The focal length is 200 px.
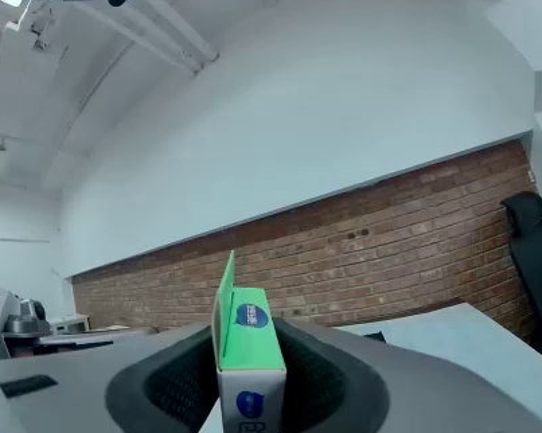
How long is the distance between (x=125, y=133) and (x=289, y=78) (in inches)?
71.10

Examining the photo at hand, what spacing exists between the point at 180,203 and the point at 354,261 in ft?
3.728

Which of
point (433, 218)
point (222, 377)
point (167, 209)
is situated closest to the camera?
point (222, 377)

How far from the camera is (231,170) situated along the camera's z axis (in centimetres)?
117.1

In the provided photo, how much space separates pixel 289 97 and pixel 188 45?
1003 millimetres

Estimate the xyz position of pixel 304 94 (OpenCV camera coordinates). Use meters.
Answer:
(0.195, -0.676, 1.035)

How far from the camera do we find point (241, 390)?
6.5 centimetres

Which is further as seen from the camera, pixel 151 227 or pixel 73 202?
pixel 73 202

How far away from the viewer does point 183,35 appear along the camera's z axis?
3.580 ft

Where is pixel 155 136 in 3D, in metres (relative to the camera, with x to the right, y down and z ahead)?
(-0.993, -0.704, 1.534)

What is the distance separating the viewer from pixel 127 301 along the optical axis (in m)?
1.709

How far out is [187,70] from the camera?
4.485 ft

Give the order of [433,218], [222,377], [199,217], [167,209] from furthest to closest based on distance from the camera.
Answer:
1. [167,209]
2. [199,217]
3. [433,218]
4. [222,377]

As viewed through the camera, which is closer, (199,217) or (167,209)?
(199,217)

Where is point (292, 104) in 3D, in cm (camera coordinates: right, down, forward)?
(12.8, -62.9, 105.9)

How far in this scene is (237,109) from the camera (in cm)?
120.3

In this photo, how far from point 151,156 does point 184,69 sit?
781mm

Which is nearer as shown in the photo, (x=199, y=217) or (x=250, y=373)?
(x=250, y=373)

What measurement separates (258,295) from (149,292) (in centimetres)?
190.1

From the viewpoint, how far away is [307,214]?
1.109 m

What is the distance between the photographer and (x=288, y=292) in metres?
1.101

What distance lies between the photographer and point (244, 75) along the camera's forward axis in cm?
121.9

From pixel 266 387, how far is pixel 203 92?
171.5cm
